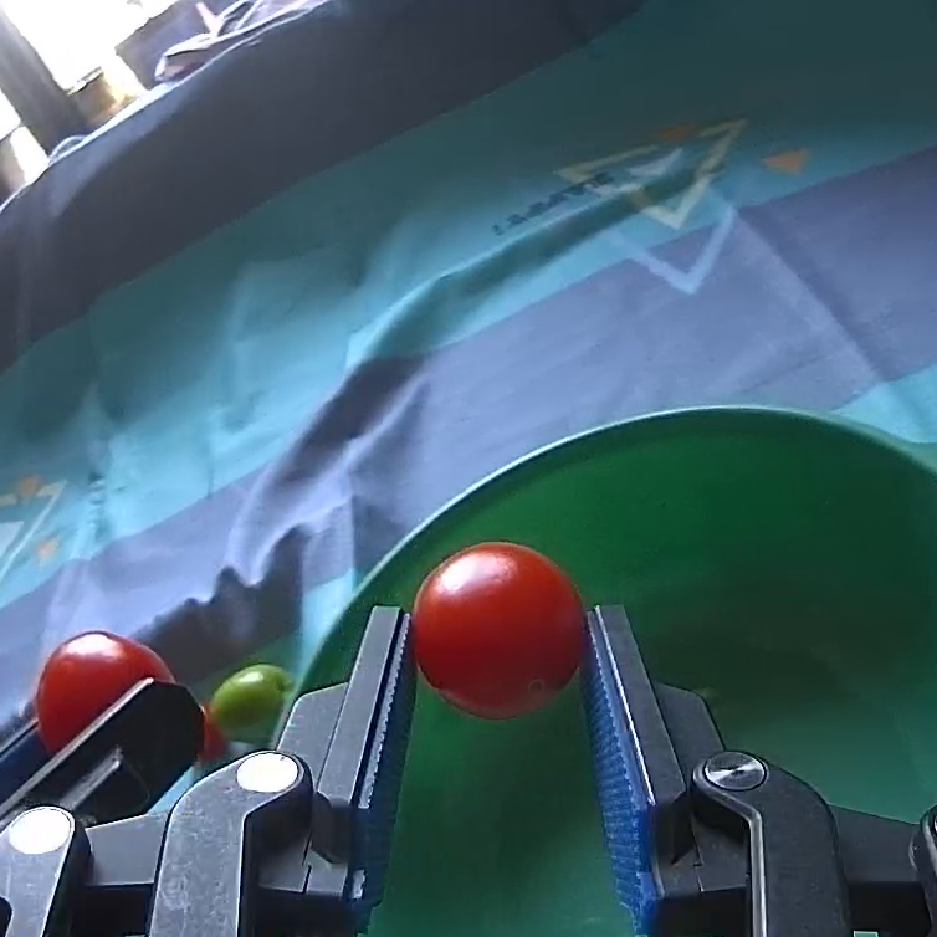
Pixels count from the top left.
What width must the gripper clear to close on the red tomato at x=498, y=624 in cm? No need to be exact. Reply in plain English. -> My estimate is 3 cm.
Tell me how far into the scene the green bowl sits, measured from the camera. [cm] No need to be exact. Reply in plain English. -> The green bowl sits about 21 cm away.
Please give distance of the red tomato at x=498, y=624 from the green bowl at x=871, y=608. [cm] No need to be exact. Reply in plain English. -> That's roughly 15 cm.
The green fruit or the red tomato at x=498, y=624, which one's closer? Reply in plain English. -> That would be the red tomato.
